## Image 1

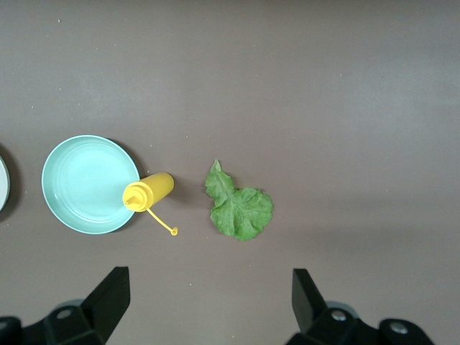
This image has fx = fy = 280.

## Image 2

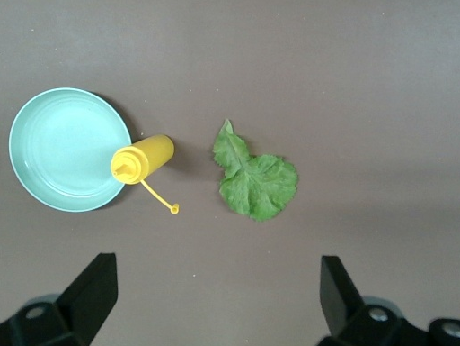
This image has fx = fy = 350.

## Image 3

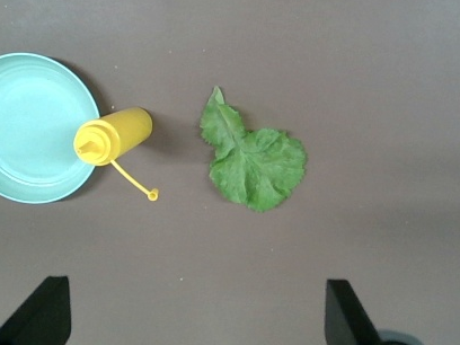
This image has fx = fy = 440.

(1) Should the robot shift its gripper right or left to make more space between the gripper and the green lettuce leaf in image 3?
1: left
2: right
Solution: 1
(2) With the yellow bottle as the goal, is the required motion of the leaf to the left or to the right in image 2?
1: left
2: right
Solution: 1
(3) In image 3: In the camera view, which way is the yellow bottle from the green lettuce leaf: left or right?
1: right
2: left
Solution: 2
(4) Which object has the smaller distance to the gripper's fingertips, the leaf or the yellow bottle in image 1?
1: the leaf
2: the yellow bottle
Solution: 2
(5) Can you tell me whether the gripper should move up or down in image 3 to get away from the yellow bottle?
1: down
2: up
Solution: 1
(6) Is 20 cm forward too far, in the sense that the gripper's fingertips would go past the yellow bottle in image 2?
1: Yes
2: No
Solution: 2
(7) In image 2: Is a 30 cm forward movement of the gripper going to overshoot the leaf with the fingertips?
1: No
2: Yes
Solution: 1
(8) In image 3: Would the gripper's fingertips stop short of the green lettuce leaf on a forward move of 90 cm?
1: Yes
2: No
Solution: 2
